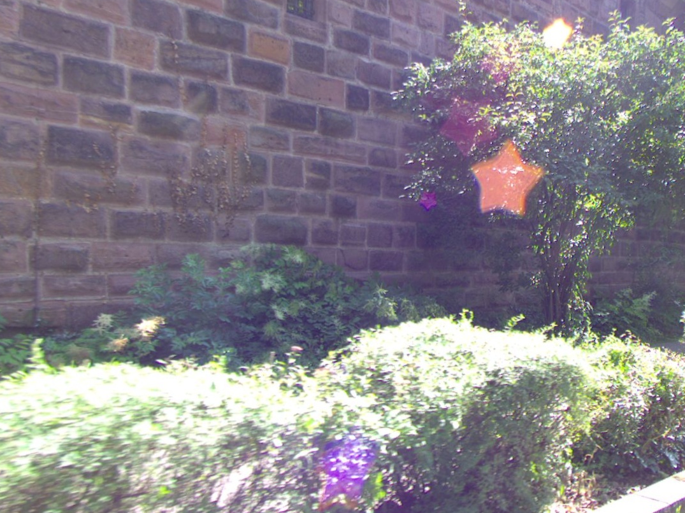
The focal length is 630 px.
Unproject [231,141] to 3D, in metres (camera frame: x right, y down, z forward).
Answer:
(-1.54, -1.54, 9.02)

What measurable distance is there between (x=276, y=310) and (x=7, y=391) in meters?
3.19

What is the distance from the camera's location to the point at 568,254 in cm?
1060

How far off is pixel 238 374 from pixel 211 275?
50.3 inches

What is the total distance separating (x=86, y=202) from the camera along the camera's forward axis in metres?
7.82

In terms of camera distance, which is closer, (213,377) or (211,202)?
(213,377)

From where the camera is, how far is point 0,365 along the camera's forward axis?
6.09 meters

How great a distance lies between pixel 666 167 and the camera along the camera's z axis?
9594mm

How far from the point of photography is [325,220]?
9976 mm

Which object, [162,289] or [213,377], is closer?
[213,377]

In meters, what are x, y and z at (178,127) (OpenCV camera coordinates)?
(-2.12, -1.61, 8.42)

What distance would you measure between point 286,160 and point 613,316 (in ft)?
24.7

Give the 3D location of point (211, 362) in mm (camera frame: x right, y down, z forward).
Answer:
(-1502, 1179, 7372)

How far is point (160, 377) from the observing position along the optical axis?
6.36 m

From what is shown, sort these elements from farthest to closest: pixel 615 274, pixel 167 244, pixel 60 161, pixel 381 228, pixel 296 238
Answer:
pixel 615 274 > pixel 381 228 > pixel 296 238 > pixel 167 244 > pixel 60 161

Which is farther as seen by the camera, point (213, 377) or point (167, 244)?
point (167, 244)

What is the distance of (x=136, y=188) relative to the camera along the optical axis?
811 cm

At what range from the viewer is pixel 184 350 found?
7.20 meters

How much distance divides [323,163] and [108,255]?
349 cm

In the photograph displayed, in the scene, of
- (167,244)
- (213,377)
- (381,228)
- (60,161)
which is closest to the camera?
(213,377)

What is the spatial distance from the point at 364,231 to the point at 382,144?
1499 millimetres

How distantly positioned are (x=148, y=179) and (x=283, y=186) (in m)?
2.03

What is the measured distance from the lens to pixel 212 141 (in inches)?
348
